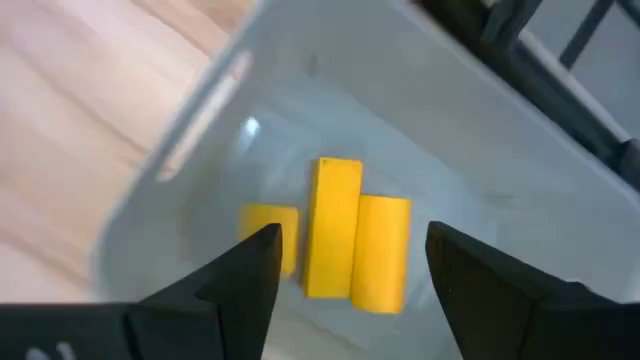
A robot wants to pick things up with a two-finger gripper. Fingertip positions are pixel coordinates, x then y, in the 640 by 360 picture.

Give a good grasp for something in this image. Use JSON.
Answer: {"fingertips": [[285, 224], [411, 235]]}

